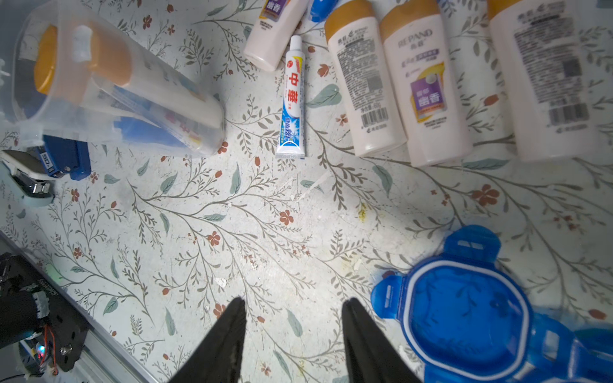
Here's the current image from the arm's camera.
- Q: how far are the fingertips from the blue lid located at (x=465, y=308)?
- 0.153 meters
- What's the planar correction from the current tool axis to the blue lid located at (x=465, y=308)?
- right: 0.130 meters, down: 0.065 meters
